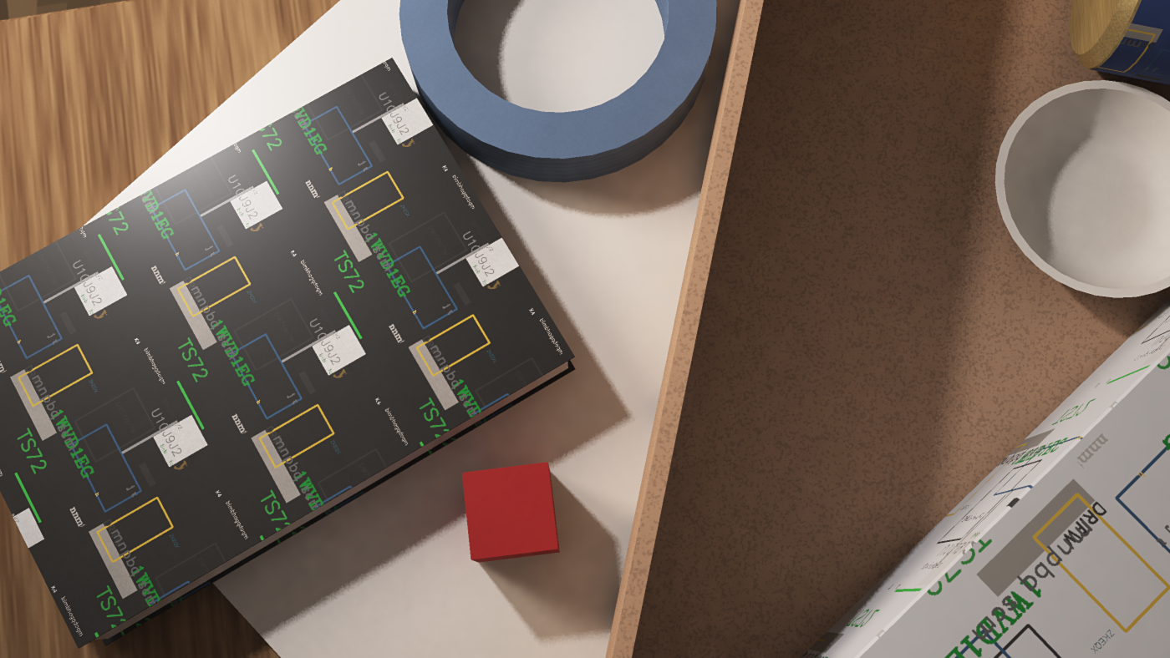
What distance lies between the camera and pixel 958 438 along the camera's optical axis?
41.4 centimetres

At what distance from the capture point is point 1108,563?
0.34m

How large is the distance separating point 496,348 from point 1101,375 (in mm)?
195

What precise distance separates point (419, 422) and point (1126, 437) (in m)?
0.21

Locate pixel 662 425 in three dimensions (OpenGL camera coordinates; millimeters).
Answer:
(21, -27, -343)

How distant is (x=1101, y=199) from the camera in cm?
42.8

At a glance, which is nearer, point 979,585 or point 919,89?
point 979,585

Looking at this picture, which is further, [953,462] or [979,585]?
[953,462]

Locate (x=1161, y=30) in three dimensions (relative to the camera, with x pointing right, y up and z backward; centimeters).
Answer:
(18.2, 9.4, -39.2)

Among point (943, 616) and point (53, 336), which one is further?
point (53, 336)

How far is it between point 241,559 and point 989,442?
0.821ft

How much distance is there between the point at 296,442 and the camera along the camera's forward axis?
39.4 centimetres

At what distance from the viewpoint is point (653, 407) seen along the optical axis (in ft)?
1.38

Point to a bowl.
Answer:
(1091, 187)

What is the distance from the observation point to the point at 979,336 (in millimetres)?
422

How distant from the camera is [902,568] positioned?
1.279 feet

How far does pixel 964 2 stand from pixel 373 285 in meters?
0.23

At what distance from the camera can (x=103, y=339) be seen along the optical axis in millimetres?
401

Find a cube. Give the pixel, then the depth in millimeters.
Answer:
(510, 512), 385 millimeters
